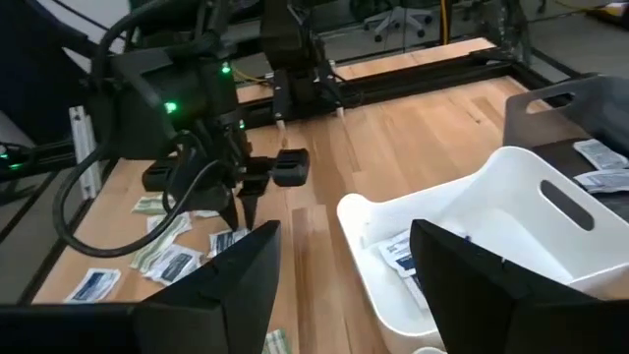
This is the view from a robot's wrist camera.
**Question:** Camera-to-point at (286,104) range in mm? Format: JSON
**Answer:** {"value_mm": 564}

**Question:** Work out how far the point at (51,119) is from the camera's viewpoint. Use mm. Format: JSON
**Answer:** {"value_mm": 2271}

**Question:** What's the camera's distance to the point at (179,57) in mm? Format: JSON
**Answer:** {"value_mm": 245}

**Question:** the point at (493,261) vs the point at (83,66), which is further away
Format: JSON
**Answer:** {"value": "point at (83,66)"}

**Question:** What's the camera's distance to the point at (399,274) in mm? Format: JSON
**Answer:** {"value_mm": 306}

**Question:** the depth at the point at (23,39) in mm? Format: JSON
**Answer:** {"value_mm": 437}

